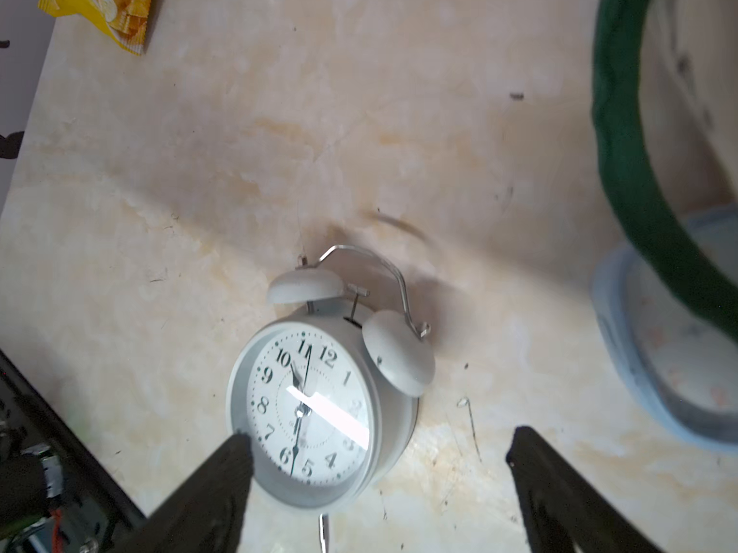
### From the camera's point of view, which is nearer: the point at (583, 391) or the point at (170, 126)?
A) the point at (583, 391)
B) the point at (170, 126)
A

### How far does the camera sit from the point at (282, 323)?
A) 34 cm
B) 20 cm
B

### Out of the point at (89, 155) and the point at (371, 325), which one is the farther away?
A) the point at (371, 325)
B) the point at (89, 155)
B

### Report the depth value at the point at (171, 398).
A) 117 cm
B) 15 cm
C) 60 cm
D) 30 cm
D

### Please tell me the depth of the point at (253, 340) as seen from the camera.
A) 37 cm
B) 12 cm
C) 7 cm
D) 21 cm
D

